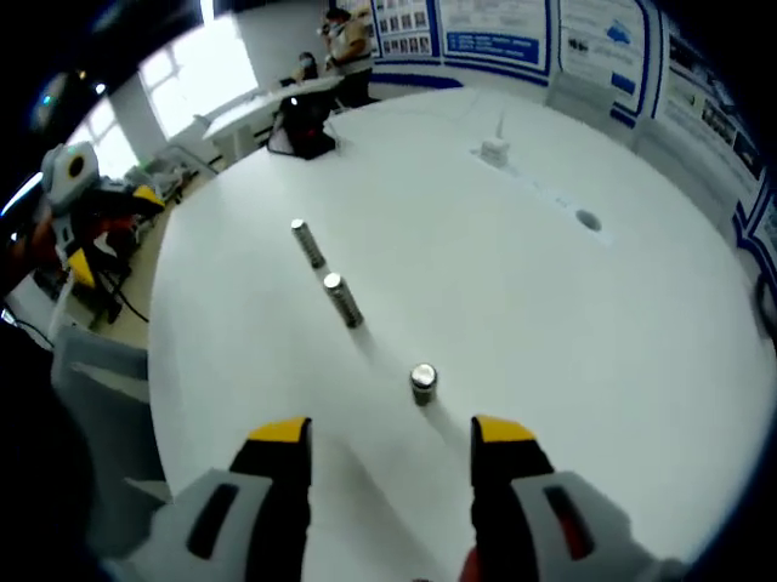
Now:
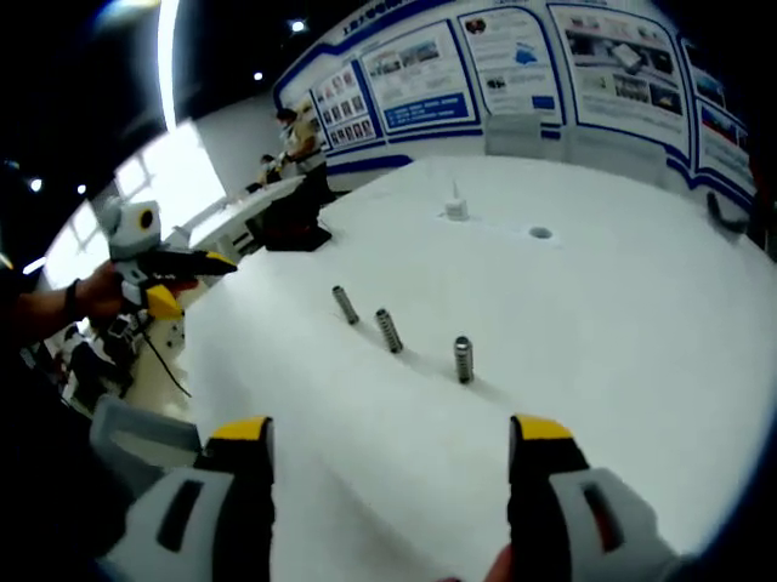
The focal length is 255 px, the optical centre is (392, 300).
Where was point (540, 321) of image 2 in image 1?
[550, 350]
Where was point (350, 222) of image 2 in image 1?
[365, 135]
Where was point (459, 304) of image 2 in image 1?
[456, 283]
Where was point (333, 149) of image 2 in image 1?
[382, 58]
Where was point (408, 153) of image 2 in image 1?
[461, 79]
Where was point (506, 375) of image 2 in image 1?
[477, 411]
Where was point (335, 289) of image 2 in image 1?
[301, 225]
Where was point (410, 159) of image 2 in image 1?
[461, 84]
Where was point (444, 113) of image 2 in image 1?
[513, 53]
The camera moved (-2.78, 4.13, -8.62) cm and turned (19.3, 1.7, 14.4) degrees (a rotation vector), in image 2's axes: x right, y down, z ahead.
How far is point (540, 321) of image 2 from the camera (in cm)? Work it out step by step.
Match in image 1: (550, 350)
Lens distortion: too large to triangulate
Depth by eye ≈ 25.1 cm
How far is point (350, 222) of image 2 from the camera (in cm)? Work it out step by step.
Match in image 1: (365, 135)
Lens distortion: too large to triangulate
Depth by eye ≈ 62.7 cm
